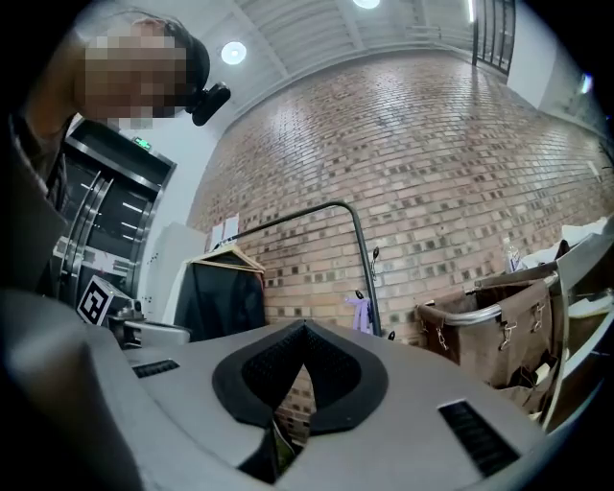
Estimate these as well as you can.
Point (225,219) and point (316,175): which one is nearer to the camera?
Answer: point (316,175)
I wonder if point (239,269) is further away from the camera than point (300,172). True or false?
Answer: false
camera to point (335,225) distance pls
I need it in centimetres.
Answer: roughly 83.8 centimeters
